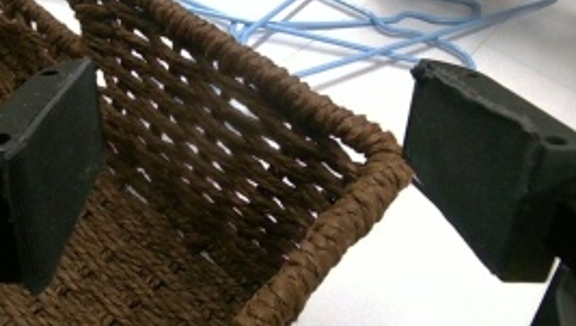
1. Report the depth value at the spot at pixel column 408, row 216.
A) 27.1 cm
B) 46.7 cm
A
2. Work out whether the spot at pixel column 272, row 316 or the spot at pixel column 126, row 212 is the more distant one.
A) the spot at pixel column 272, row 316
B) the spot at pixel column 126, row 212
B
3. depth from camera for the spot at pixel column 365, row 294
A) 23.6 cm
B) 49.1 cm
A
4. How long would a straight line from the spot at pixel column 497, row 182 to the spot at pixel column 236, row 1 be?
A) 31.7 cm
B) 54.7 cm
A
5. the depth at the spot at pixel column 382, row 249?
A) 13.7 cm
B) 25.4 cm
B
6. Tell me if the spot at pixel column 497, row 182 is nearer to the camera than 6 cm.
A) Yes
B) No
B
